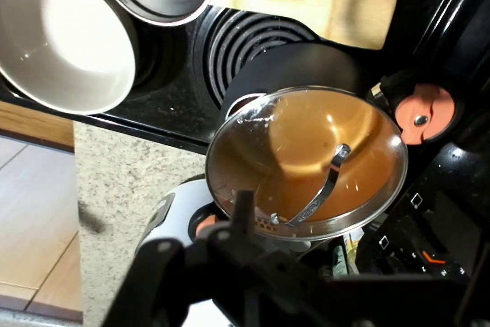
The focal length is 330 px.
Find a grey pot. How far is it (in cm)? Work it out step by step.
Location: (296, 65)
Edges: (226, 91), (354, 61)
Size in the image = sqrt((354 - 226)^2 + (91 - 61)^2) = 131 px
Real size: about 15.5 cm
Distance from the camera = focal length * real size / size in the image = 330 * 15.5 / 131 = 39.0 cm
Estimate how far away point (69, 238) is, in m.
1.311
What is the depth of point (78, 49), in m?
0.424
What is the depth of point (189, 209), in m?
0.531
